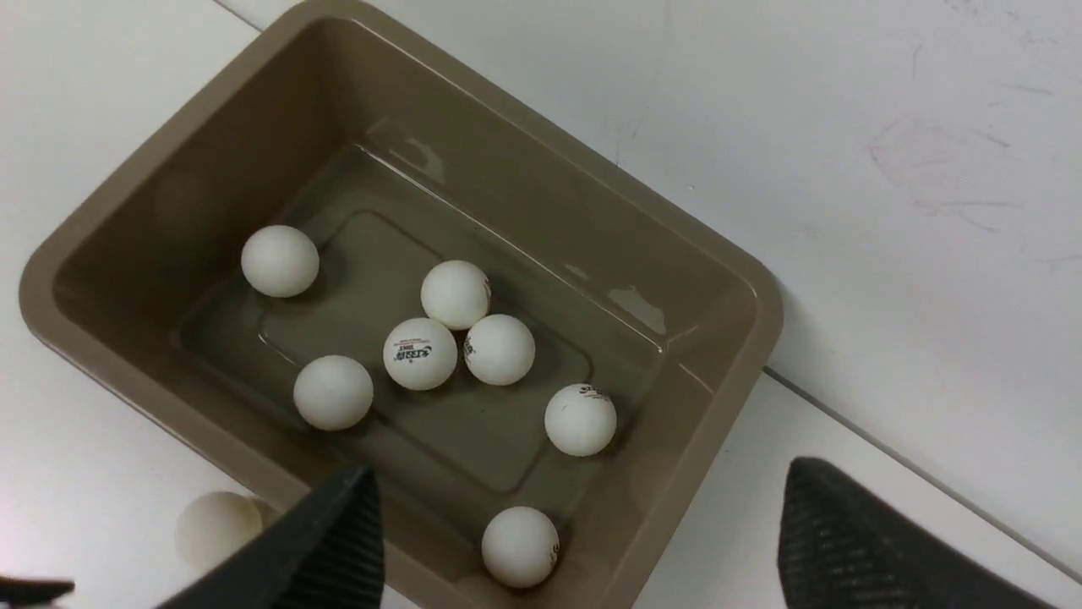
- Jaw opening for the ball at x=497, y=349?
(A) 56 mm (B) 36 mm
- B
- Range to the ball at x=497, y=349?
(A) 765 mm (B) 388 mm
- B
